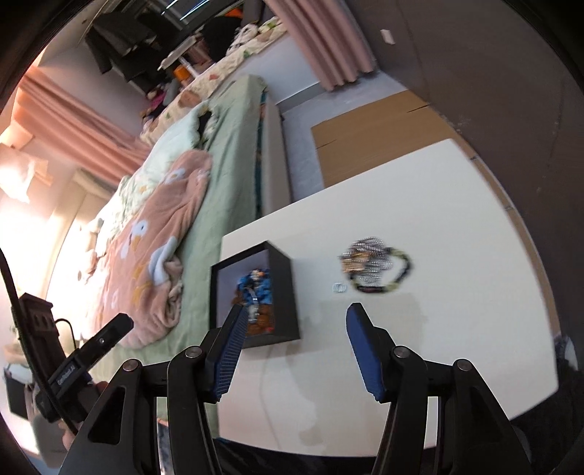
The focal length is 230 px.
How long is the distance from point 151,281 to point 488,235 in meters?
0.580

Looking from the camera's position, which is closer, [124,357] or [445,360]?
[445,360]

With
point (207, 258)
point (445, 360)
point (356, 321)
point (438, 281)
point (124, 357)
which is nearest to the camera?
point (356, 321)

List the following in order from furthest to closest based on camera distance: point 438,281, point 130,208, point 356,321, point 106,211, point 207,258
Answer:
1. point 106,211
2. point 130,208
3. point 207,258
4. point 438,281
5. point 356,321

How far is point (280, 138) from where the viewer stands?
108.3cm

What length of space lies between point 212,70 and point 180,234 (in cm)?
138.3

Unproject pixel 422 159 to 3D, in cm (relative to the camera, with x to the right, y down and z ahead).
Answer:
(17.7, -12.8, 25.9)

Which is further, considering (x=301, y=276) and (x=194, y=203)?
(x=194, y=203)

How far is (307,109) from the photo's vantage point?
1.333m

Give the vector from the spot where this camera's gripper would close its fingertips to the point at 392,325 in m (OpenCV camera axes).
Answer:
(0.097, 0.039, 0.077)

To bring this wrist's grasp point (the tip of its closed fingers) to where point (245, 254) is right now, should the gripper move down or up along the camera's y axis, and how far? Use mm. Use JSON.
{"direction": "up", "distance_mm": 33}

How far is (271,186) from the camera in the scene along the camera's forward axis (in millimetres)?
735

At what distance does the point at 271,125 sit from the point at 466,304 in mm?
1130

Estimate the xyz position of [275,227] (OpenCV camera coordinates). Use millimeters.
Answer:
(-32, -38, 354)

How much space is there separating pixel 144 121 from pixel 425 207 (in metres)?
2.358

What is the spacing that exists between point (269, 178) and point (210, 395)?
0.752 metres

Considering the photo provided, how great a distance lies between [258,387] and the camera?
249mm

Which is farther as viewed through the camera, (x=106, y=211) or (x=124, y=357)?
(x=106, y=211)

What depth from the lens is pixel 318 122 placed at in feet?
3.921

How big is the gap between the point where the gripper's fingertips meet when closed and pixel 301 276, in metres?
0.163

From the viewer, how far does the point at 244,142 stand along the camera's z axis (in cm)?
68.5

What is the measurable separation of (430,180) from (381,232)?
0.326ft

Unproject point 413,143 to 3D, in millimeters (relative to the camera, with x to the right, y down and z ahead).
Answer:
(500, -458, 784)

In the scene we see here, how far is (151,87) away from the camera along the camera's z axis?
1315 millimetres

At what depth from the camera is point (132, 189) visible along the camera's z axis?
0.910 metres

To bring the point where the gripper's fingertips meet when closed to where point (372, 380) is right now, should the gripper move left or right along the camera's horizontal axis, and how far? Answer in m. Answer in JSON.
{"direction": "right", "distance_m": 0.028}

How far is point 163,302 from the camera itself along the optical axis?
38.7cm
